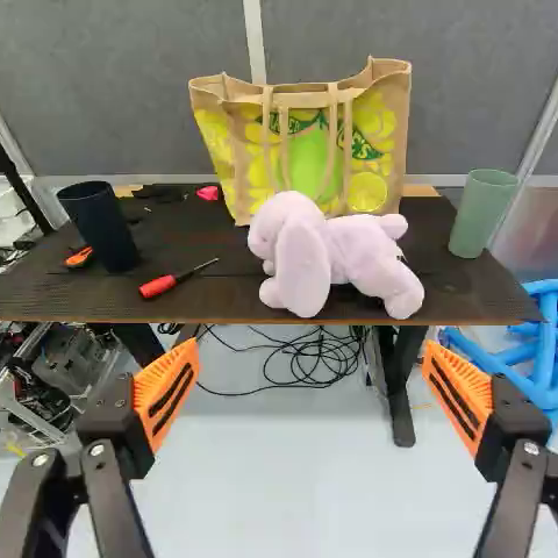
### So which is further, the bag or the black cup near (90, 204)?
The bag

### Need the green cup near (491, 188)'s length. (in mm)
Approx. 179 mm

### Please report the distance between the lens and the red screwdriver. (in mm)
Approx. 536 mm

